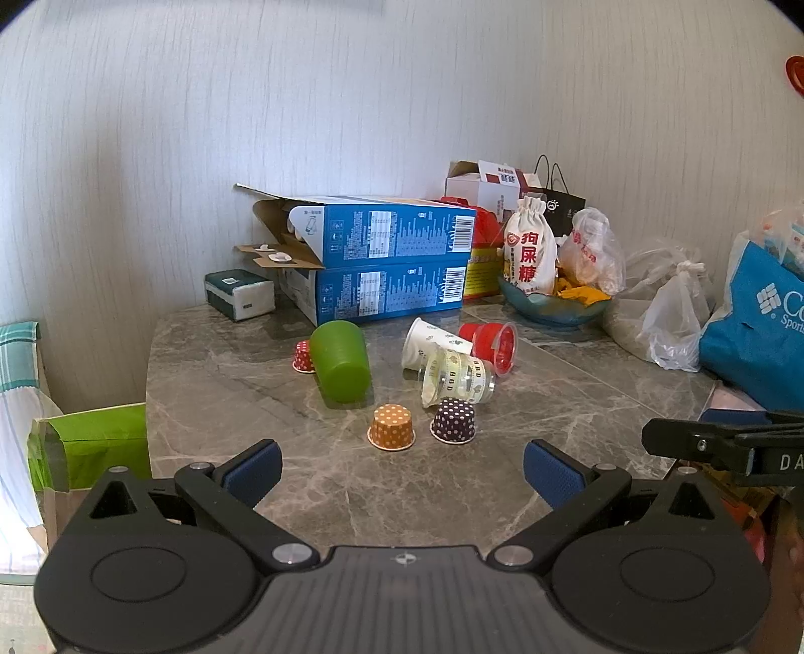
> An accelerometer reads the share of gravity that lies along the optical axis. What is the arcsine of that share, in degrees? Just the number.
23
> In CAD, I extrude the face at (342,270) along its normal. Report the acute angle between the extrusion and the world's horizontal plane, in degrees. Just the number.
7
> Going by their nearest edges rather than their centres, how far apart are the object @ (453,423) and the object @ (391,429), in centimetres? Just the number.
2.5
